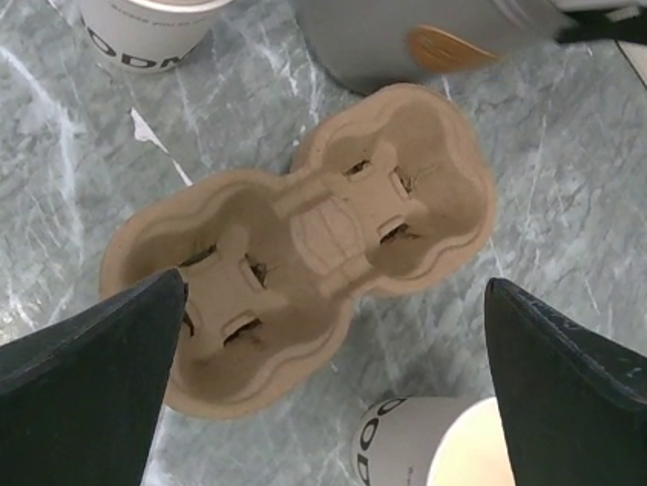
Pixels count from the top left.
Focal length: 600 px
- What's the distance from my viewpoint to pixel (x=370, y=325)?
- 15 inches
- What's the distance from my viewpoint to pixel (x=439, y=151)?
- 14 inches
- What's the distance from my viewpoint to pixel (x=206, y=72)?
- 14 inches
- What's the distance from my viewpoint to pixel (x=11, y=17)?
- 13 inches
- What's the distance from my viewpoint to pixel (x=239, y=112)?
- 14 inches
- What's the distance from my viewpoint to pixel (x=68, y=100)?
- 13 inches
